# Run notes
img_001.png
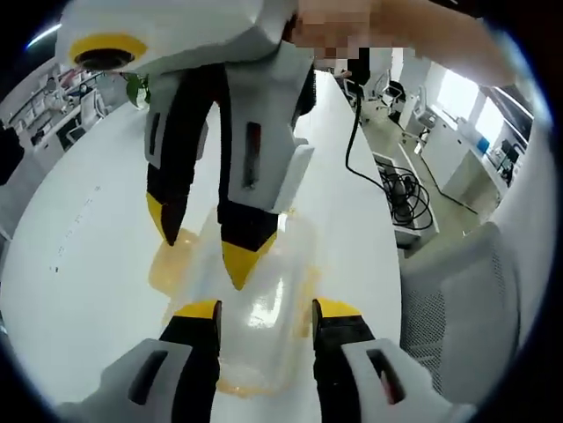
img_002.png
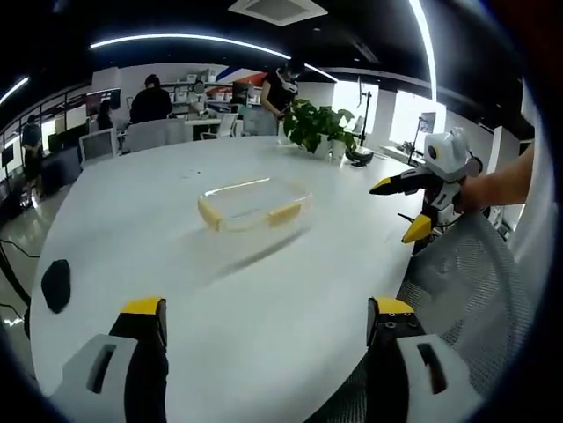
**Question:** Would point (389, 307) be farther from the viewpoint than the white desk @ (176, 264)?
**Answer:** no

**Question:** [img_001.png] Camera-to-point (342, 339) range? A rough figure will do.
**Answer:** 6 cm

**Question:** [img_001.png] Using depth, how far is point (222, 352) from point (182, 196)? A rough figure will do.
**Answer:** 17 cm

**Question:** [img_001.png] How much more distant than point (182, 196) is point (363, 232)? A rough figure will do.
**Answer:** 15 cm

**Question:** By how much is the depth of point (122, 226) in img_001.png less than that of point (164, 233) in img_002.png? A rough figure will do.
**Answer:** 5 cm

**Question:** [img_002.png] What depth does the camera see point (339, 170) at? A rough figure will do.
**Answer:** 73 cm

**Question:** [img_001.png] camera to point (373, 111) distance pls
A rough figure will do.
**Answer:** 279 cm

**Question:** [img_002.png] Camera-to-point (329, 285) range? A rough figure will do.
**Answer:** 24 cm

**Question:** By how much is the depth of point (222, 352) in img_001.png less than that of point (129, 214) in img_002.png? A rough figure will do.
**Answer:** 16 cm

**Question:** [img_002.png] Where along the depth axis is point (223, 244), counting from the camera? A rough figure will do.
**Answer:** 29 cm

